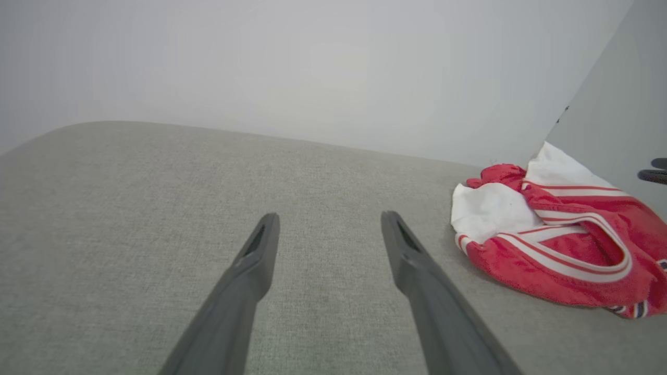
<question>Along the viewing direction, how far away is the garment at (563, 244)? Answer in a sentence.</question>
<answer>The distance between the lens and the garment at (563, 244) is 9.2 in.</answer>
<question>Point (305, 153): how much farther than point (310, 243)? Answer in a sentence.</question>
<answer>From the camera, point (305, 153) is more distant than point (310, 243) by 5.6 in.</answer>
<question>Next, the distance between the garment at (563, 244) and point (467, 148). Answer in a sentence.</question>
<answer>The vector from the garment at (563, 244) to point (467, 148) has a length of 18.7 in.</answer>
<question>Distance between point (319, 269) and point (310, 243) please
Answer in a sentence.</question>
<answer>The distance of point (319, 269) from point (310, 243) is about 1.1 in.</answer>
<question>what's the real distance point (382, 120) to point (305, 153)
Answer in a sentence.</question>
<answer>A string stretched from point (382, 120) to point (305, 153) would measure 11.5 in.</answer>
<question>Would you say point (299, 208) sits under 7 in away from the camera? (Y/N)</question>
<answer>N</answer>
